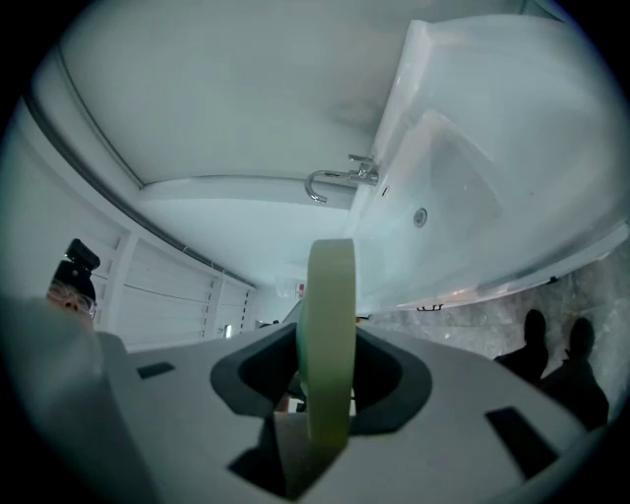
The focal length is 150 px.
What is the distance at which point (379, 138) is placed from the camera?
407 millimetres

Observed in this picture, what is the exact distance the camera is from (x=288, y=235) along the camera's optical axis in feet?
3.673

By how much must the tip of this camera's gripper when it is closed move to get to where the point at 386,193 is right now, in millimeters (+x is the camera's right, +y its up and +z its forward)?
(252, 257, 384)

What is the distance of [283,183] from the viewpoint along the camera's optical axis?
79.6 centimetres

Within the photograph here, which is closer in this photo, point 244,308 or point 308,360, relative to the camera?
point 308,360

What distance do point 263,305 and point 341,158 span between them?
4440 millimetres

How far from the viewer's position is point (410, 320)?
1219mm

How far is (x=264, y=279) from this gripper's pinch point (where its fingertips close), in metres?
3.271

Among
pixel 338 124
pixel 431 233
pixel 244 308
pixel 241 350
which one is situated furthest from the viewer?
pixel 244 308

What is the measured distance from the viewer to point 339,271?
0.275 feet

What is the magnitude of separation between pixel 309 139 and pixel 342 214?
41.0 cm

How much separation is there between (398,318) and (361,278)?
3.916 feet

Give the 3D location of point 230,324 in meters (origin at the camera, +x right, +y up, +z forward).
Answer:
(-2.254, -1.921, 3.291)

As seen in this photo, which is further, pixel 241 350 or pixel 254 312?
pixel 254 312

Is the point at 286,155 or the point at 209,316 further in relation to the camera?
the point at 209,316

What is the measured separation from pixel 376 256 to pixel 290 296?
139.6cm

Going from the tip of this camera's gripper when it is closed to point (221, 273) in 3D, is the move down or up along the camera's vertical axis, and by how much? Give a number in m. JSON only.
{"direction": "down", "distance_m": 0.400}

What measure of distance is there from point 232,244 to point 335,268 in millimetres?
1599

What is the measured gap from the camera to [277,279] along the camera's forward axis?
6.105 ft

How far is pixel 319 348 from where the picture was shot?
74mm

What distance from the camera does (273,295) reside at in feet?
13.795

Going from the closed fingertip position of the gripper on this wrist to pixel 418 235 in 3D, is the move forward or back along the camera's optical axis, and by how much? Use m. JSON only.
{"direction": "forward", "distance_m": 0.350}

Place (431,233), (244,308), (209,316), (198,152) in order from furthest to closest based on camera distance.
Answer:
1. (244,308)
2. (209,316)
3. (198,152)
4. (431,233)

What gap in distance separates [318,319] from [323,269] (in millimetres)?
28

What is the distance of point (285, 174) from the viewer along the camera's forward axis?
2.508 ft

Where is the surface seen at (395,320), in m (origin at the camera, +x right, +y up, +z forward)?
(0.868, -0.796, 1.484)

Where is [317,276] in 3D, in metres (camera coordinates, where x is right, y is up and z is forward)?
(0.000, -0.015, 0.082)
